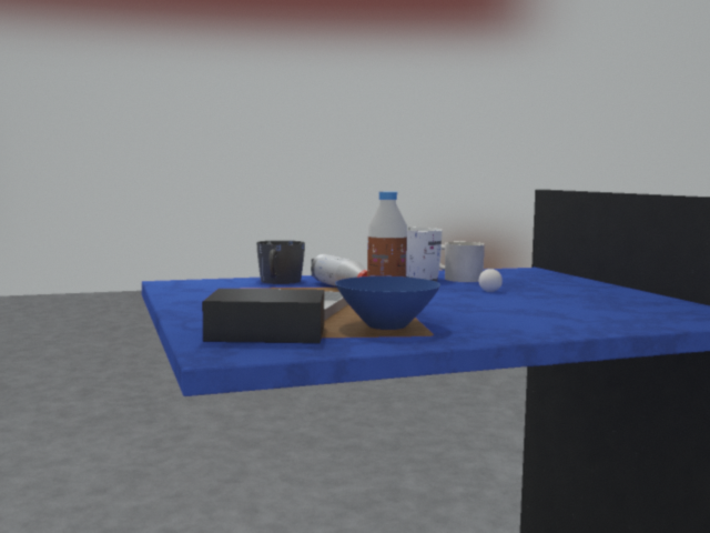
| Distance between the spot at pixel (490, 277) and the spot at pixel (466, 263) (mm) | 138 |
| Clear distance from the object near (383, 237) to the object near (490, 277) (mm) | 165 |
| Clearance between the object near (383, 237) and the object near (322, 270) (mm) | 29 |
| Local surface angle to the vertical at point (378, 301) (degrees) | 34 |
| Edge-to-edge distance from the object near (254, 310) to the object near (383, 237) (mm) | 200 |
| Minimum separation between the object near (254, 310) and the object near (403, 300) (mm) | 17 |
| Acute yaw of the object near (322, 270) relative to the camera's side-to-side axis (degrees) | 60 |
